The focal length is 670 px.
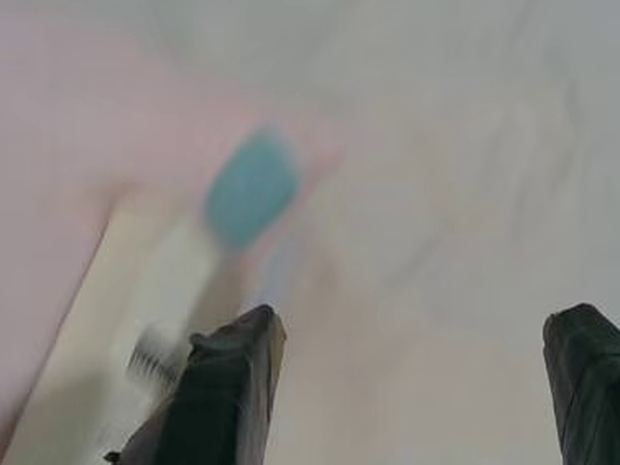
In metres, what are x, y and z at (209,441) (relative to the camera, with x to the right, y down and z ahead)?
(-0.011, 0.022, 0.071)

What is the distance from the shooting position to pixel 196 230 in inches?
7.22

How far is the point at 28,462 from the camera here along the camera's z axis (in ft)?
0.48

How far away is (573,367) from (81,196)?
0.409 feet

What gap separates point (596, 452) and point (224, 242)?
5.04 inches

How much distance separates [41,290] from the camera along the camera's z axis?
0.16 m

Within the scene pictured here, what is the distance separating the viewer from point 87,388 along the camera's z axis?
0.16 meters

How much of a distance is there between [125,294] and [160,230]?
0.02 metres

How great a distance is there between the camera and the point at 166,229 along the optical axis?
17.7 cm

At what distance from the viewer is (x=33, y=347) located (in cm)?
15.2

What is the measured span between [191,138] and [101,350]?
65 millimetres

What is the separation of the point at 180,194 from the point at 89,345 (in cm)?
4.7

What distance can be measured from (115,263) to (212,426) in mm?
101

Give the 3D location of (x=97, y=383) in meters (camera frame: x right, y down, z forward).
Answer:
(-0.050, 0.036, 0.158)

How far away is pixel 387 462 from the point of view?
0.927 feet

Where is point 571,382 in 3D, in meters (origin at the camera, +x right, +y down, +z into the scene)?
(0.037, 0.021, 0.091)

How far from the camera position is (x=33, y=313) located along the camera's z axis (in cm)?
15.4

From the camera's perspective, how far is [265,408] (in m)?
0.10
